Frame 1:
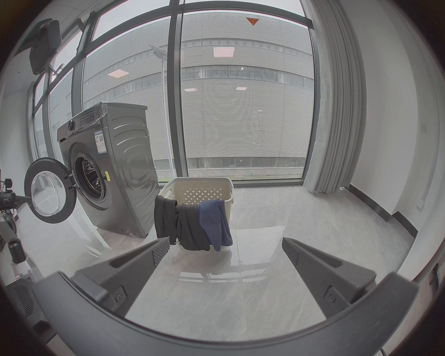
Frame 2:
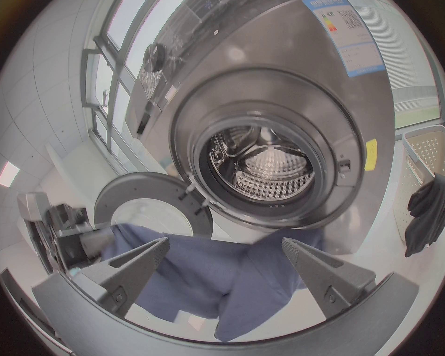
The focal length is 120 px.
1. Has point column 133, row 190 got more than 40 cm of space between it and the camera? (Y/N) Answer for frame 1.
Y
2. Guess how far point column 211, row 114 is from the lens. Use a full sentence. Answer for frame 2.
The distance from the camera to point column 211, row 114 comes out to 20.8 cm.
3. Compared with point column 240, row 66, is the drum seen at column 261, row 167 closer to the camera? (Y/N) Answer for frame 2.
N
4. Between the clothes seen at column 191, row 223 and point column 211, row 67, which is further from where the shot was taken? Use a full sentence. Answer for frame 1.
Ranking point column 211, row 67 and the clothes seen at column 191, row 223 by depth, the farther comes out as point column 211, row 67.
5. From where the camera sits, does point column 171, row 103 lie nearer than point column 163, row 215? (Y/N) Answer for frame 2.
Y
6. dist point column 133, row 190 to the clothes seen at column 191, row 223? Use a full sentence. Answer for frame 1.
Taking depth into account, point column 133, row 190 and the clothes seen at column 191, row 223 are 41.5 cm apart.
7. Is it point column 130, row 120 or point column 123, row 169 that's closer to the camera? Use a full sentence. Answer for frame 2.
Comparing point column 130, row 120 with point column 123, row 169, the nearer to the camera is point column 130, row 120.
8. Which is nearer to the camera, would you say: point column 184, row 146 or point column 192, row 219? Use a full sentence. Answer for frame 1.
Point column 184, row 146 and point column 192, row 219 differ in depth, and the closer of them is point column 192, row 219.
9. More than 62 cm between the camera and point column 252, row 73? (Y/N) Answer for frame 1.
Y
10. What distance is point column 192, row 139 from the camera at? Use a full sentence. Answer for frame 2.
The depth of point column 192, row 139 is 27.0 cm.
